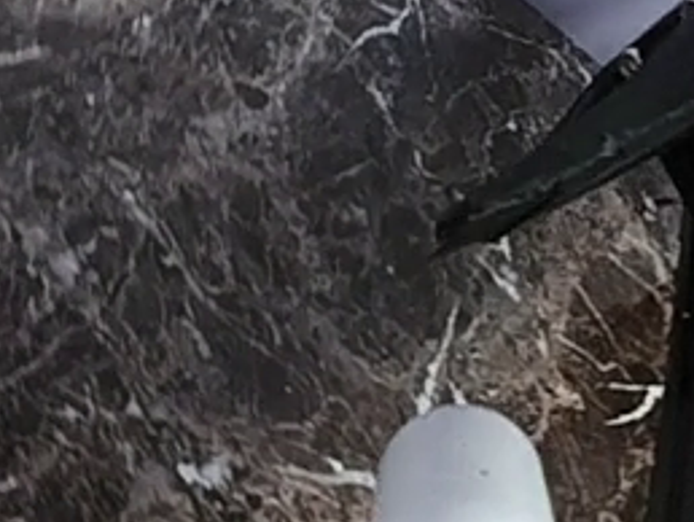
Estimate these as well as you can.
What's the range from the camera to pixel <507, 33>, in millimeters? approx. 562 millimeters
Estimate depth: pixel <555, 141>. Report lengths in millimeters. approx. 128 millimeters
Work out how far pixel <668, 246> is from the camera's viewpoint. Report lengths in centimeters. approx. 52.2 centimeters
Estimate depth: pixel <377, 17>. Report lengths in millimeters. approx. 486 millimeters
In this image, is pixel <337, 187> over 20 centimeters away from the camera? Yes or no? yes
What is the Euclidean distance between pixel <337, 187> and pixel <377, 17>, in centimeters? approx. 14.3 centimeters
